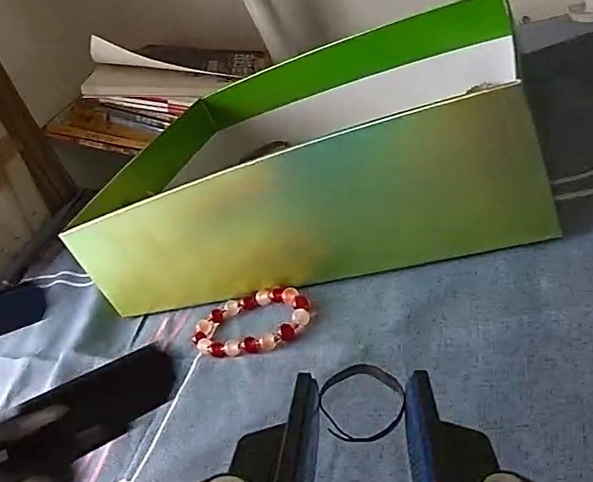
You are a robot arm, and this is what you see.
> If I'm looking through this camera, how far away is the point at [444, 87]?
(A) 58.7 cm
(B) 152.8 cm
(C) 36.3 cm
(D) 94.7 cm
C
> Looking at this photo, what's the depth of the point at [75, 353]?
(A) 51.9 cm
(B) 31.7 cm
B
> Need to know if the point at [426, 439] is further from the camera than the point at [93, 388].
(A) Yes
(B) No
B
